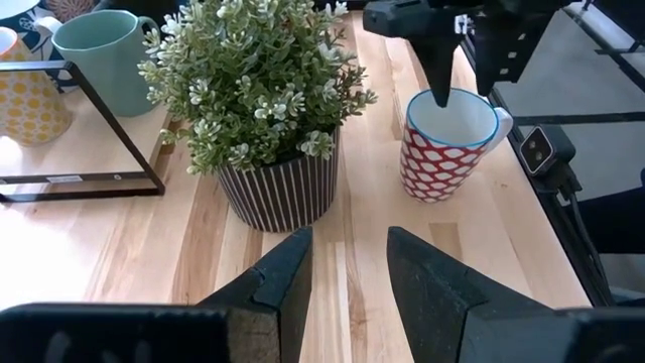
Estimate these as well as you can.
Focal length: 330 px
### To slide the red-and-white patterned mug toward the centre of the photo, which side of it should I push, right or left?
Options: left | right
right

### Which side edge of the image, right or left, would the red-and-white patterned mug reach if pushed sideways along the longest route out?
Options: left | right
left

